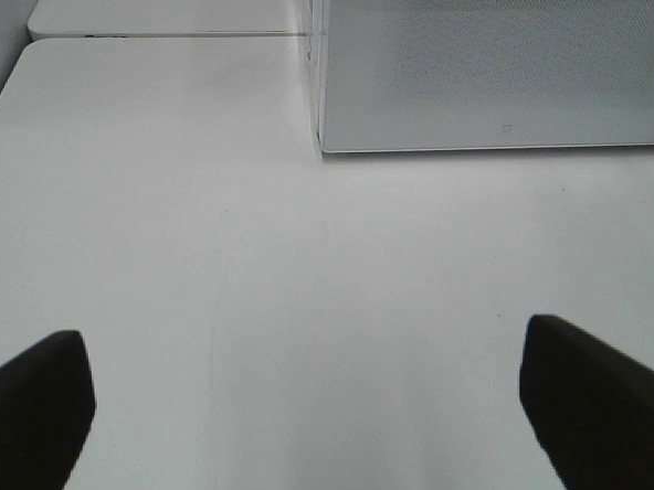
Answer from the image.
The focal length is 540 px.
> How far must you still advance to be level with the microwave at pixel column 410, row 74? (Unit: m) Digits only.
0.397
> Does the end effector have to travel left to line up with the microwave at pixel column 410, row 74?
No.
